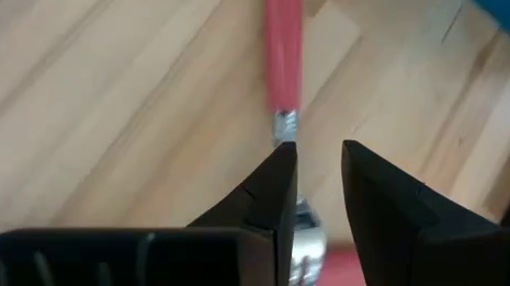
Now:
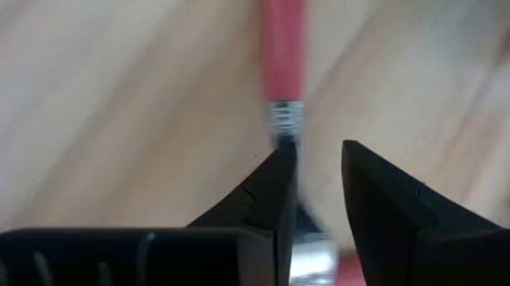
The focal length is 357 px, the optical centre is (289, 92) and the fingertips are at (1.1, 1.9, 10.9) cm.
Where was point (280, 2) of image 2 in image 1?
[280, 32]
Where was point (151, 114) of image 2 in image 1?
[171, 127]
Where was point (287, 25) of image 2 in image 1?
[286, 50]
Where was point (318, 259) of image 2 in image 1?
[308, 247]
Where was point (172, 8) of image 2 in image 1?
[190, 38]
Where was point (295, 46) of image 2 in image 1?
[292, 67]
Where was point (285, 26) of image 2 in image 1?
[284, 51]
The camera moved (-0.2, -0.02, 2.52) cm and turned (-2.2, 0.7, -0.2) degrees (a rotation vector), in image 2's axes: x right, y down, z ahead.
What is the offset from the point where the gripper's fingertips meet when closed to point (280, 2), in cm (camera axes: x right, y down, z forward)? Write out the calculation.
Match in image 1: (280, 32)
Lens distortion: small
With the camera's turn undone = (280, 32) rotated by (2.2, -0.7, 0.2) degrees = (276, 18)
Shift in y = 18 − 2 = 16 px
Pixels from centre = 18 − 92 = -74 px
Depth = (focal length × move down − pixels from centre × move ahead) / shift = (357 × (-0.02) − (-74) × 2.52) / 16 = (-7.14 − (-186.48)) / 16 = 179.34 / 16 = 11.2 cm
Right of the camera = (x − centre x) × depth / focal length = (280 − 289) × 11.2 / 357 = -0.3 cm
Down from the camera = (y − centre y) × depth / focal length = (2 − 92) × 11.2 / 357 = -2.8 cm
From the fingertips = (right, down, depth) − fingertips = (-0.3, -2.8, 11.2) − (1.1, 1.9, 10.9) = (-1.4, -4.7, 0.3) cm
Between the fingers? no
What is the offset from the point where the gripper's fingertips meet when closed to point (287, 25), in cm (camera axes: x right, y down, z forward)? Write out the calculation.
Match in image 1: (286, 50)
Lens distortion: small
With the camera's turn undone = (286, 50) rotated by (2.2, -0.7, 0.2) degrees = (282, 36)
Shift in y = 36 − 25 = 11 px
Pixels from centre = 36 − 92 = -56 px
Depth = (focal length × move down − pixels from centre × move ahead) / shift = (357 × (-0.02) − (-56) × 2.52) / 11 = (-7.14 − (-141.12)) / 11 = 133.98 / 11 = 12.2 cm
Right of the camera = (x − centre x) × depth / focal length = (287 − 289) × 12.2 / 357 = -0.1 cm
Down from the camera = (y − centre y) × depth / focal length = (25 − 92) × 12.2 / 357 = -2.3 cm
From the fingertips = (right, down, depth) − fingertips = (-0.1, -2.3, 12.2) − (1.1, 1.9, 10.9) = (-1.2, -4.2, 1.3) cm
Between the fingers? no
